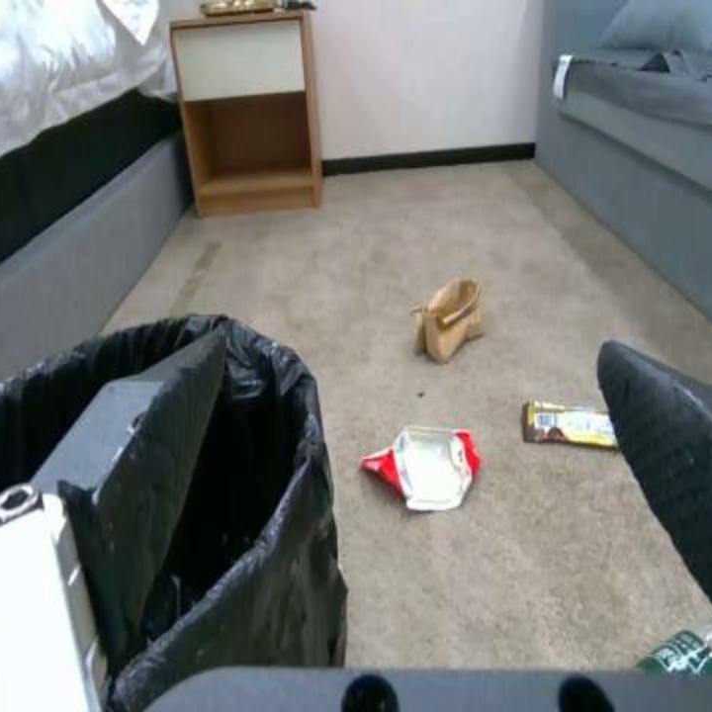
Question: Longest visible extent of the red-and-white wrapper seen at [432, 463]? Roughly is fine.
Answer: roughly 16 centimeters

